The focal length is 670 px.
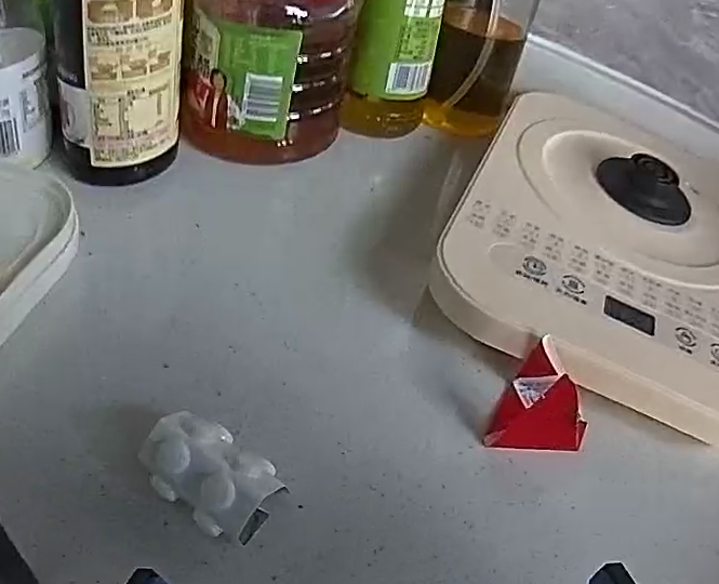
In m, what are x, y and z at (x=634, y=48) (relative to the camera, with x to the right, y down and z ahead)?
(0.170, -0.161, 0.379)

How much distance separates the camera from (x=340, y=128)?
35.5 cm

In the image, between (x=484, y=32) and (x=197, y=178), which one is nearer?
(x=197, y=178)

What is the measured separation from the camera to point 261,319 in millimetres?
257

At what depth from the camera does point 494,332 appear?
24.3 cm

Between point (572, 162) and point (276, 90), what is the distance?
0.156 meters

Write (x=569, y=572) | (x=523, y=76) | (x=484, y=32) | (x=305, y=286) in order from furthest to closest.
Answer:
1. (x=523, y=76)
2. (x=484, y=32)
3. (x=305, y=286)
4. (x=569, y=572)

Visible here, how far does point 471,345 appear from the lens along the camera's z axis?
265 millimetres

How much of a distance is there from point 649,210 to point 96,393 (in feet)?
0.878

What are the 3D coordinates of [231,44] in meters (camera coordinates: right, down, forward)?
(-0.057, -0.114, 0.285)

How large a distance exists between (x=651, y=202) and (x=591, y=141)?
6.1cm

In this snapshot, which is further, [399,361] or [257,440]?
[399,361]

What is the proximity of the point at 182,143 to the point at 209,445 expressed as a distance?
200 mm

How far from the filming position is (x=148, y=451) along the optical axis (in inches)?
7.41

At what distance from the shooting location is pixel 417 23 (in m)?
0.324

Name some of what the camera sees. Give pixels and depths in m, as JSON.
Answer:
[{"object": "red triangular wrapper", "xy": [533, 405], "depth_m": 0.220}, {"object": "crumpled white blister pack", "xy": [211, 476], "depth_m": 0.180}]

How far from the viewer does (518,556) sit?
20.0 centimetres

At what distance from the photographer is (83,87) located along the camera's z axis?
0.263m
